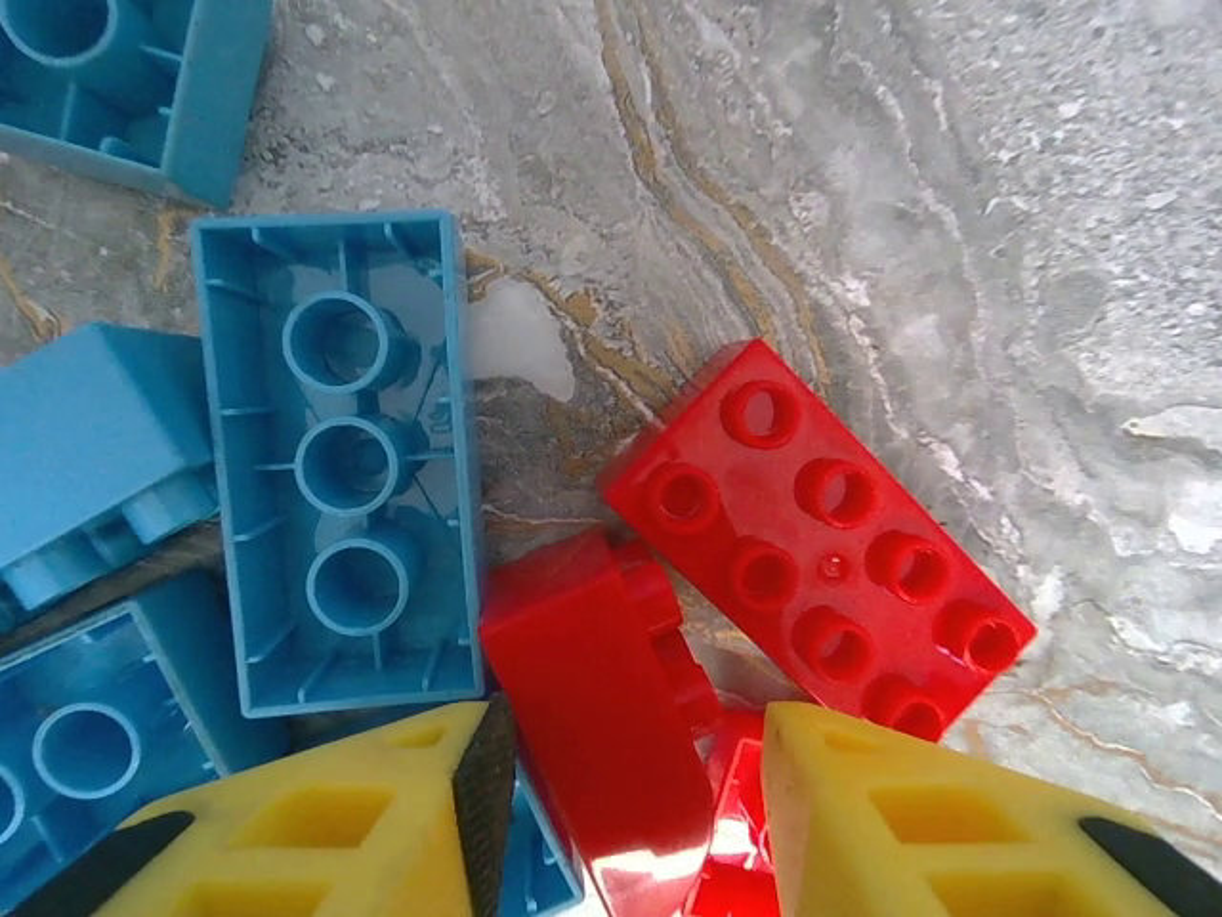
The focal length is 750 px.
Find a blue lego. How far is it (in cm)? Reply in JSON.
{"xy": [333, 314], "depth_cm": 10.3}
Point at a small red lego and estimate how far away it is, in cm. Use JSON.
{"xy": [736, 887], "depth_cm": 12.3}
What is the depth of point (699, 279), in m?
0.122
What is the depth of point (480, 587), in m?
0.101
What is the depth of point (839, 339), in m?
0.125
